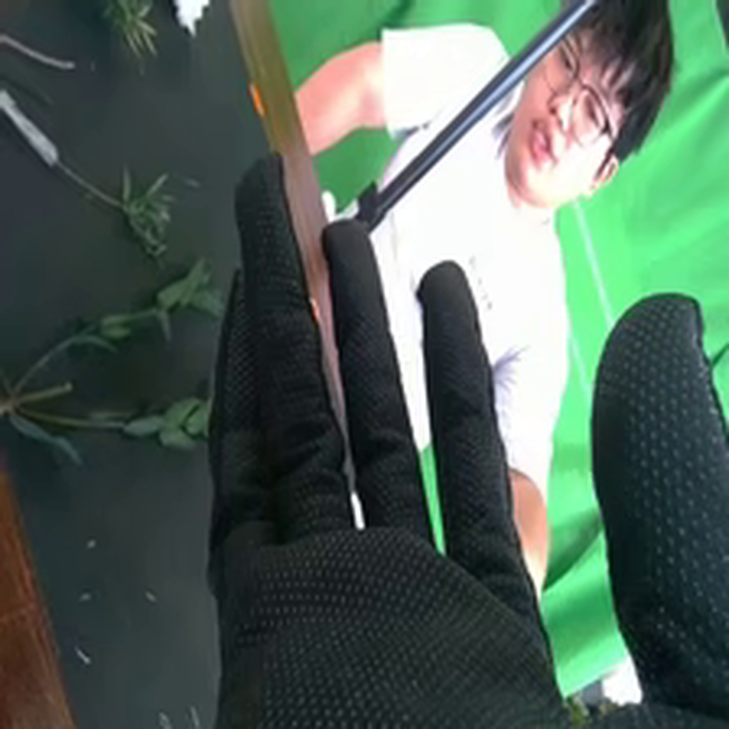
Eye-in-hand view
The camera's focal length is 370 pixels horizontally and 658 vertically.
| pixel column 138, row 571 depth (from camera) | 16.2 centimetres |
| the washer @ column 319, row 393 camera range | Not in frame |
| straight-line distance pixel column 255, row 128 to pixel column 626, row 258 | 134.3 centimetres |
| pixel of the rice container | Not visible |
